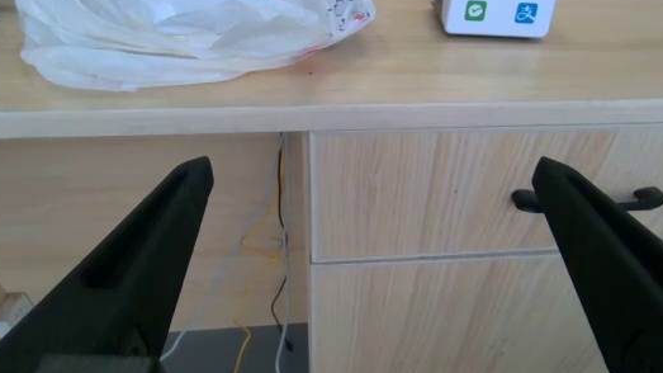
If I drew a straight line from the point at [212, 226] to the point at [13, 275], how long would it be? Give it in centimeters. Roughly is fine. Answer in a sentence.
Measured in 3D, the distance from the point at [212, 226] to the point at [13, 275] is 56cm.
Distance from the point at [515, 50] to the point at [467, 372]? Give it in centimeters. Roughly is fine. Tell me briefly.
The point at [467, 372] and the point at [515, 50] are 42cm apart.
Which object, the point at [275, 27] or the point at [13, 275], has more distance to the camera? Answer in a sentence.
Ranking the point at [275, 27] and the point at [13, 275] by depth, the farther comes out as the point at [13, 275].
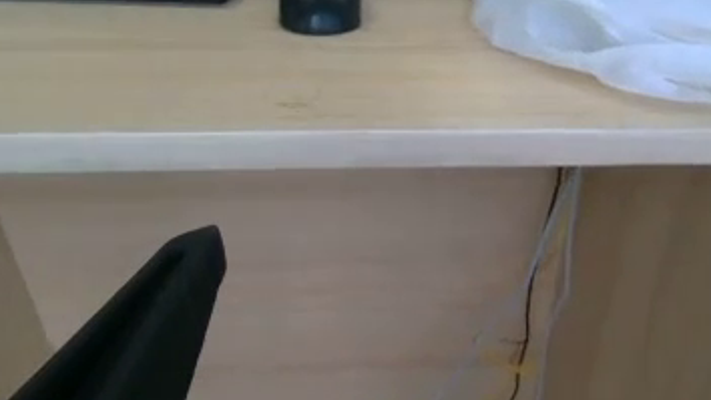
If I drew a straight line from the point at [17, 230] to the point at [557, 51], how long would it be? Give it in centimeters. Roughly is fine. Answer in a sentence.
Measured in 3D, the distance from the point at [17, 230] to the point at [557, 51] is 76cm.
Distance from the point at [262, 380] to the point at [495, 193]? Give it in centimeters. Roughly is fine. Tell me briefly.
The point at [495, 193] and the point at [262, 380] are 49cm apart.
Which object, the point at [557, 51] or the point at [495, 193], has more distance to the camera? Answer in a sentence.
Ranking the point at [557, 51] and the point at [495, 193] by depth, the farther comes out as the point at [495, 193].
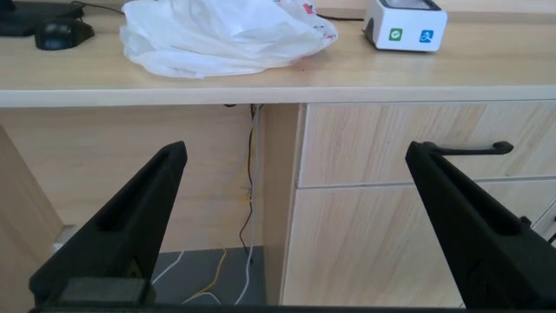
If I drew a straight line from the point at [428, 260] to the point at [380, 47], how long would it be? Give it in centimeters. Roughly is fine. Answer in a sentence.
Measured in 3D, the distance from the point at [428, 260] to the point at [380, 47] is 46cm.
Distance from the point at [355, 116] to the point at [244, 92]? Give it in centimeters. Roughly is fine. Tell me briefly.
The point at [244, 92] and the point at [355, 116] are 14cm apart.
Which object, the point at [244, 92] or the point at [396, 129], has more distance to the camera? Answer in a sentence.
Ranking the point at [244, 92] and the point at [396, 129] by depth, the farther comes out as the point at [396, 129].
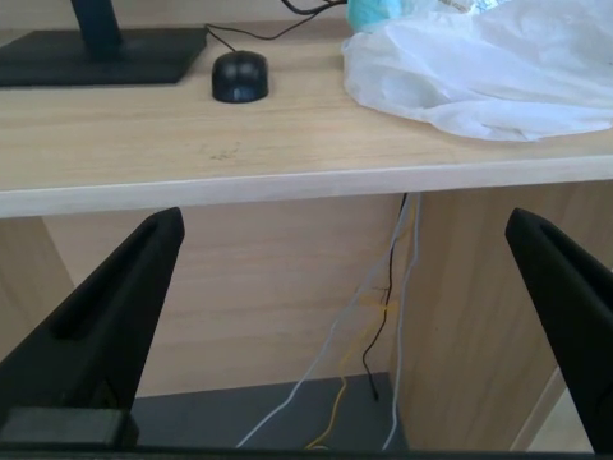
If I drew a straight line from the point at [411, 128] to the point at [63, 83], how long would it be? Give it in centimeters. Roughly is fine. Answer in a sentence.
Measured in 3D, the distance from the point at [411, 128] to the point at [63, 83] is 35cm.
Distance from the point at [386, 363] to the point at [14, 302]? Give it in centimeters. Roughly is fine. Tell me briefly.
The point at [14, 302] and the point at [386, 363] are 89cm apart.
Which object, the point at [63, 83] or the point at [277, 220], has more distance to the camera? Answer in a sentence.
Ranking the point at [63, 83] and the point at [277, 220] by depth, the farther comes out as the point at [277, 220].
